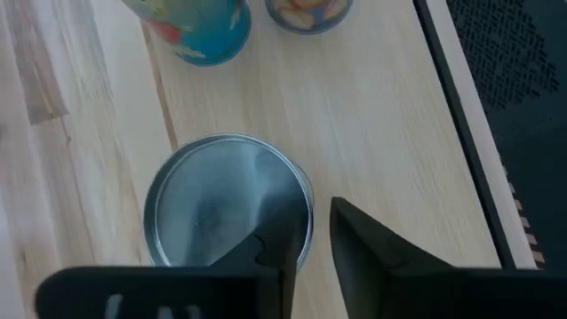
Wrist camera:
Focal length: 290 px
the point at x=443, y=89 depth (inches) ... 8
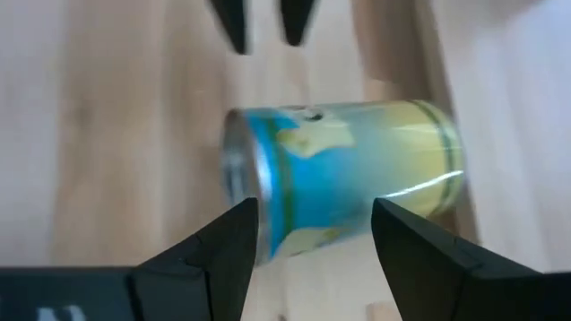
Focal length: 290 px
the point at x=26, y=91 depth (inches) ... 5
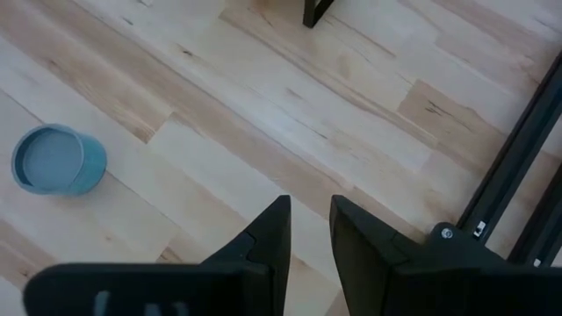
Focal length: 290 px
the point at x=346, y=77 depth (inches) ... 12
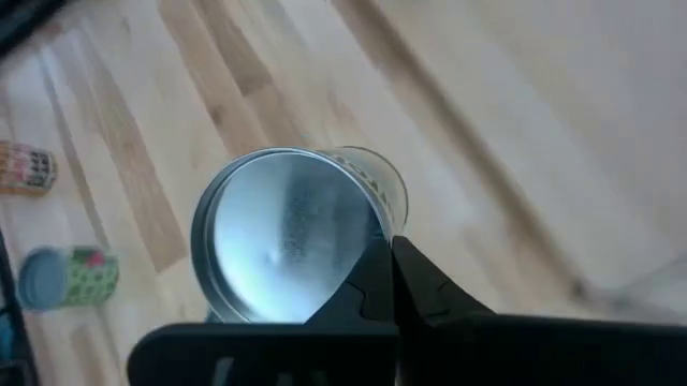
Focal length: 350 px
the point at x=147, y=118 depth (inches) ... 16
